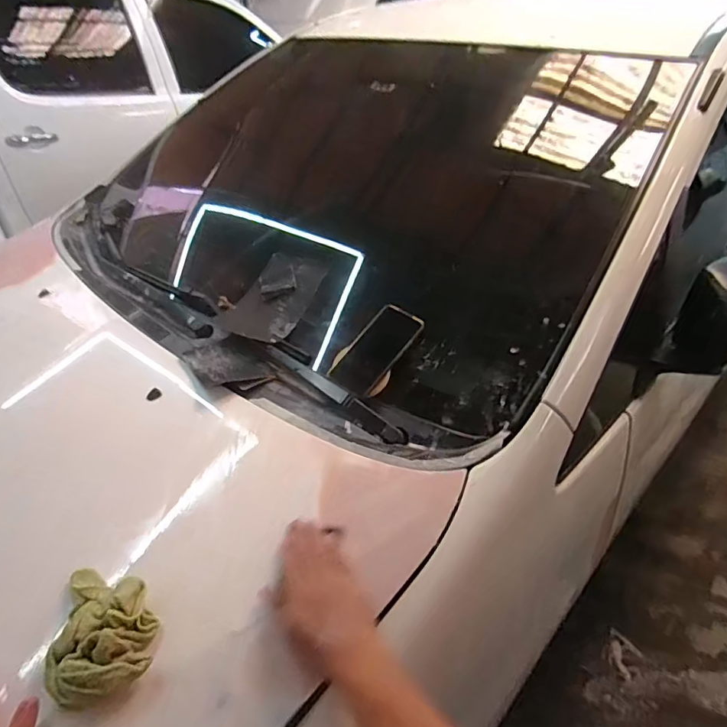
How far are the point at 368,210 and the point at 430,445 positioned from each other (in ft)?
6.80

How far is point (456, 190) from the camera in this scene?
2.53 m

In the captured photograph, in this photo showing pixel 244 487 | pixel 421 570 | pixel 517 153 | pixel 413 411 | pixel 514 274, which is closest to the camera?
pixel 421 570

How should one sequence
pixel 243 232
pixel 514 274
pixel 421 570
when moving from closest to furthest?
pixel 421 570 < pixel 514 274 < pixel 243 232

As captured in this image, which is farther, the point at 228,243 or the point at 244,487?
the point at 228,243

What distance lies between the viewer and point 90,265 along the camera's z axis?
121.1 cm

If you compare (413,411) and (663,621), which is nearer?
(413,411)

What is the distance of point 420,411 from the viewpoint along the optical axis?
777 mm

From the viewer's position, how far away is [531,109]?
232.6 cm

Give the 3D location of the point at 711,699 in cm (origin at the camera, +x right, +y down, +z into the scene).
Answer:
(114.4, 111.9, 168.2)

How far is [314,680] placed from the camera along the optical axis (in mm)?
496

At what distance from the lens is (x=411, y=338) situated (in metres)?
0.80

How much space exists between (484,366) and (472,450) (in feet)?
0.49

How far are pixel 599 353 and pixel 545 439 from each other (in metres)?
0.17

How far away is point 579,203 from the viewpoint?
0.91m

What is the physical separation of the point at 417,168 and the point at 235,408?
208.8 centimetres

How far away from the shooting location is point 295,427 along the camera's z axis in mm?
725

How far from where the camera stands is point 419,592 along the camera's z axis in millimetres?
575

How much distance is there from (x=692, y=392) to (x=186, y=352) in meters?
1.33

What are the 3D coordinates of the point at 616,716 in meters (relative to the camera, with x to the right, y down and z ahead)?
(0.787, 1.113, 1.560)

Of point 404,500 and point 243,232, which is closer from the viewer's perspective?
point 404,500

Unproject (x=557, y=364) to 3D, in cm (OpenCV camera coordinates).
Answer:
(28.9, 0.4, 76.8)

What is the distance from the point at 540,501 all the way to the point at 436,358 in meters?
0.26
